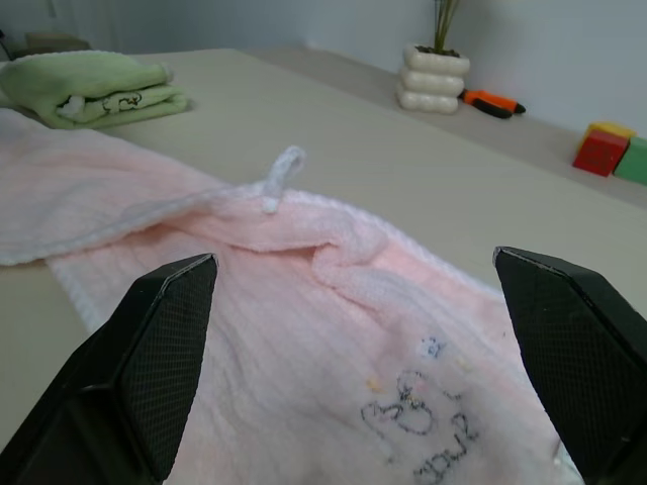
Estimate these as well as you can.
With respect to the camera, is the towel at <362, 364> moved farther or closer when it's brought to the plant pot at <432, 83>?
Farther.

With the plant pot at <432, 83> as the fixed target, is the towel at <362, 364> moved down or up in the image?
Up.

Given a maximum jaw aperture of 200 millimetres, is the plant pot at <432, 83> narrow enough to be grasped between the jaws? Write 1 for yes and 0 for no.
1

